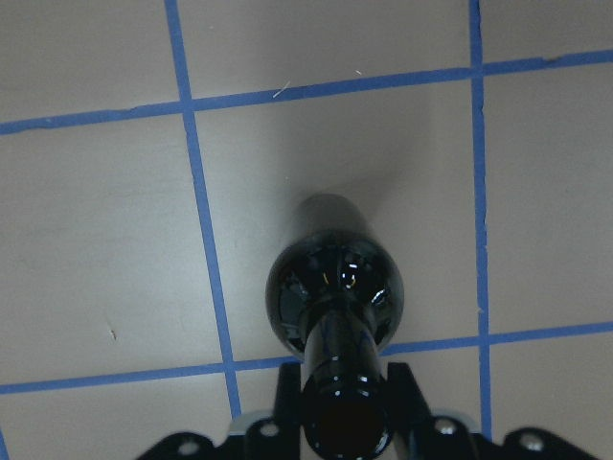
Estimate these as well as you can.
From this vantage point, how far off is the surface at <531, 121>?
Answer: 37.0 centimeters.
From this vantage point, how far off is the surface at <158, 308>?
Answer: 40.8 centimeters.
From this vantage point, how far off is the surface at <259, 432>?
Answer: 11.1 centimeters.
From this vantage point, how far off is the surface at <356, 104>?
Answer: 36.8 centimeters.
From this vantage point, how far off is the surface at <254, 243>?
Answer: 39.4 centimeters.
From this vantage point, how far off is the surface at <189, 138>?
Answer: 37.5 centimeters.
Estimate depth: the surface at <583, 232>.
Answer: 39.0 centimeters.
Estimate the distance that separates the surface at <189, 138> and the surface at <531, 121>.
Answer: 28.7 centimeters.
